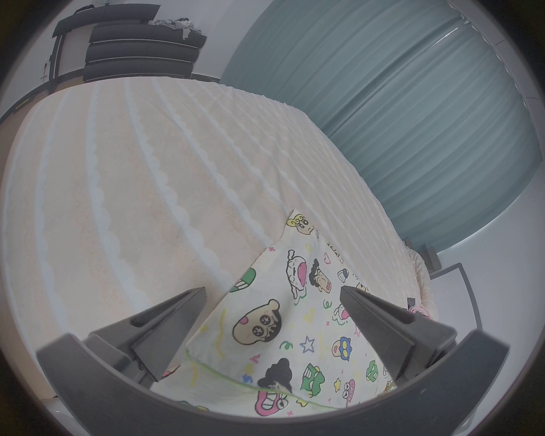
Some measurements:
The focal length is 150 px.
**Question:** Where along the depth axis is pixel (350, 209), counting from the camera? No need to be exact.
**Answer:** 46 cm.

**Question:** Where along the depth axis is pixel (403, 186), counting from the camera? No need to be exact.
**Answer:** 104 cm.

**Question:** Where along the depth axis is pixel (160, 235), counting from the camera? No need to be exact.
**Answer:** 12 cm.

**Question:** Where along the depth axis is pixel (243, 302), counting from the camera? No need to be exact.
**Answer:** 13 cm.

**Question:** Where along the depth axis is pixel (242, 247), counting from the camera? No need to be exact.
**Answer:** 17 cm.

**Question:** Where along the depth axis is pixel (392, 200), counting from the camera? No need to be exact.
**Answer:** 114 cm.

